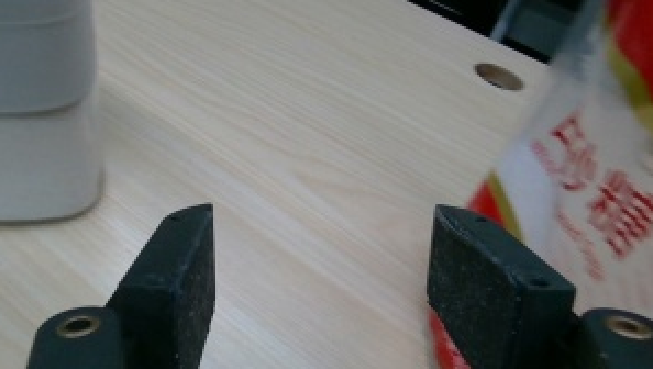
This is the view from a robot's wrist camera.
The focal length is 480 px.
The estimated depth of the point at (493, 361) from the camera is 80 millimetres.
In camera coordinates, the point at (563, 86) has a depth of 192 millimetres.
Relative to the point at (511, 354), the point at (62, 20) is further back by 87 millimetres.
